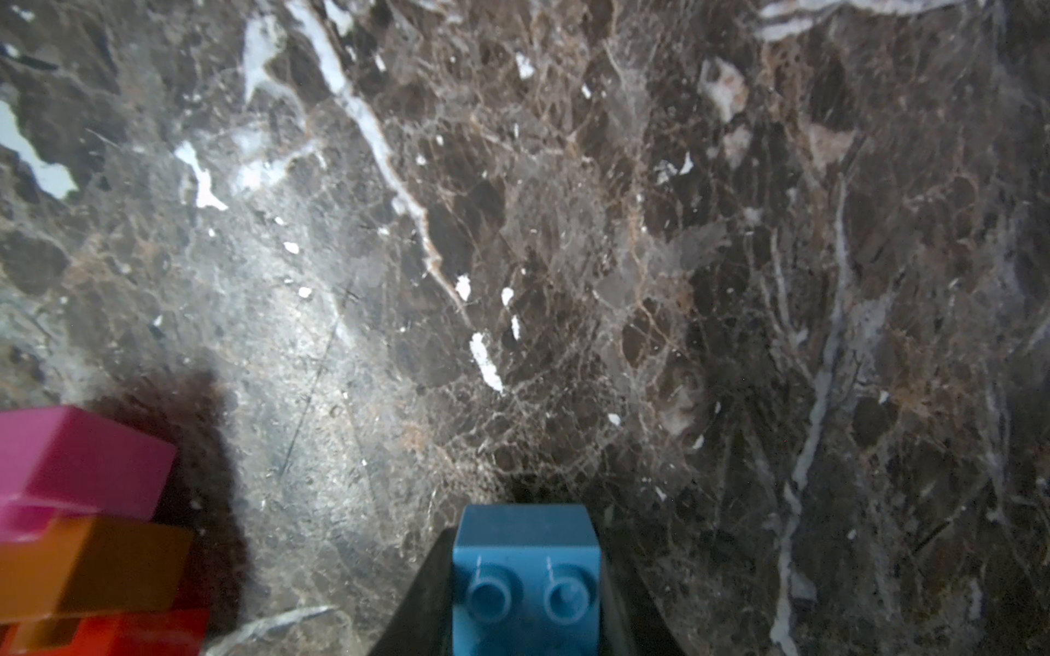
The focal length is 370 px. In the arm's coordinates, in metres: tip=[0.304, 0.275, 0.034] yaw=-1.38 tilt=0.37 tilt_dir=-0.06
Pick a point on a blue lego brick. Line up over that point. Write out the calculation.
Blue lego brick: pixel (526, 552)
Going straight down, the gripper lands at: (522, 547)
Gap right in the picture ≈ 0.000 m
Gap up in the picture ≈ 0.009 m
Picture right, in the arm's axes = (cos(yaw), sin(yaw)) = (cos(-1.38), sin(-1.38)) = (0.190, -0.982)
Picture up, in the arm's axes = (-sin(yaw), cos(yaw)) = (0.982, 0.190)
Move = gap right · picture right + gap up · picture up = 0.000 · (0.190, -0.982) + 0.009 · (0.982, 0.190) = (0.009, 0.002) m
Goal = tip + move = (0.304, 0.275) + (0.009, 0.002) = (0.313, 0.277) m
Distance to move = √(0.009² + 0.002²) = 0.009 m
Lined up before moving (within 0.02 m)? 0.009 < 0.02, so yes
